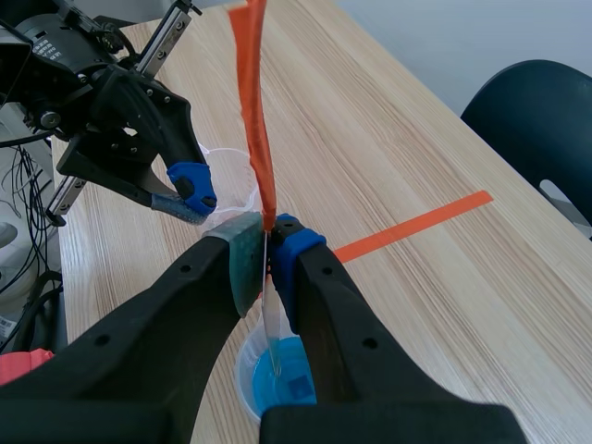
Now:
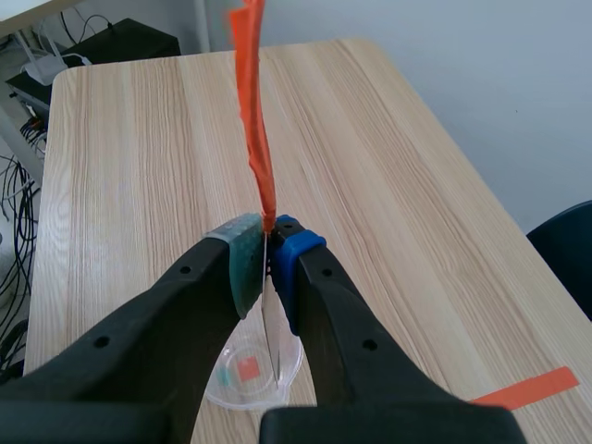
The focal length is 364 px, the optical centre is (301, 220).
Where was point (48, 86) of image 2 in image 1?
hidden
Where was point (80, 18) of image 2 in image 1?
hidden
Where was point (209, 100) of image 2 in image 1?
[178, 50]
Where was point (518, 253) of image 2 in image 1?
[445, 122]
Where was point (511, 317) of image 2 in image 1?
[439, 164]
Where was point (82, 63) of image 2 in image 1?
hidden
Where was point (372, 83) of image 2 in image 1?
[316, 19]
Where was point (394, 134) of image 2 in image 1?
[337, 53]
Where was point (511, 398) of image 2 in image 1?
[439, 215]
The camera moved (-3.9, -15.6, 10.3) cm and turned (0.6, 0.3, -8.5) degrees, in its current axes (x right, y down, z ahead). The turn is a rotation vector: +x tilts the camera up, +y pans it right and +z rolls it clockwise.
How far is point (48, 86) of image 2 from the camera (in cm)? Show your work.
Match in image 1: hidden, so can't triangulate
Depth by eye ≈ 95.7 cm
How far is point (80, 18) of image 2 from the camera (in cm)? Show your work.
Match in image 1: hidden, so can't triangulate
Depth by eye ≈ 136.5 cm
